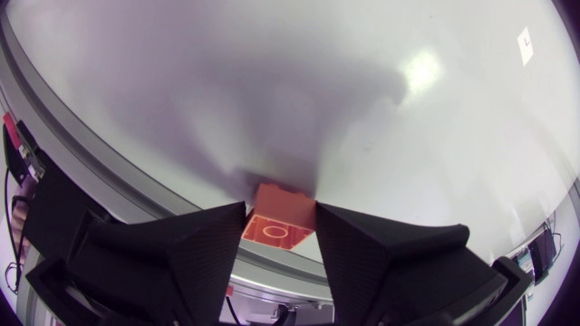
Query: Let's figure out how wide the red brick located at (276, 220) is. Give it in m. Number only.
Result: 0.037
